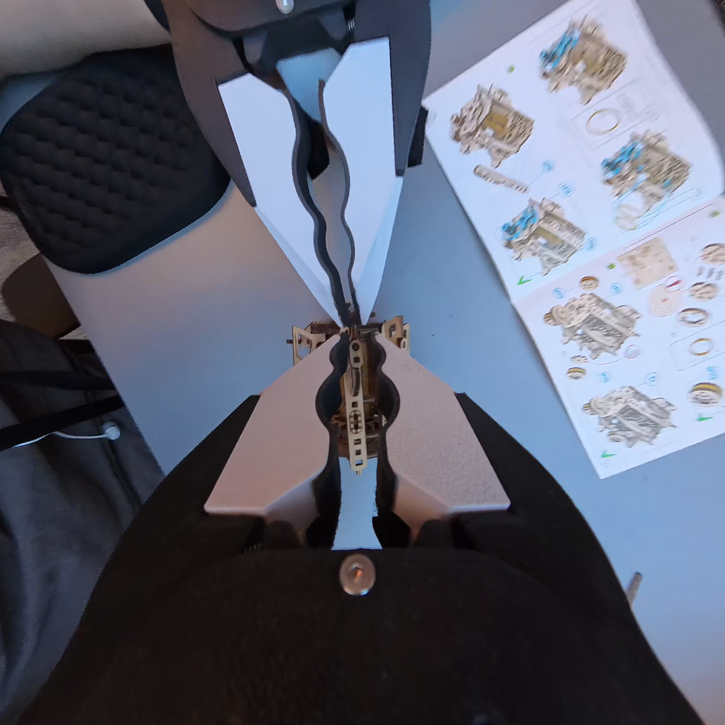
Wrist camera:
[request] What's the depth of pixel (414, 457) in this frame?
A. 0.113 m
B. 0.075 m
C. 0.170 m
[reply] B
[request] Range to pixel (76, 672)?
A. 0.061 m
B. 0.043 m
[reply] B
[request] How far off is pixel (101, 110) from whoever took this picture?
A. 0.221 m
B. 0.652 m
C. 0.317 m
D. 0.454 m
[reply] A
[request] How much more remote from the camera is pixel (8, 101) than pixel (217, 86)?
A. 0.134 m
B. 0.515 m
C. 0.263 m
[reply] A
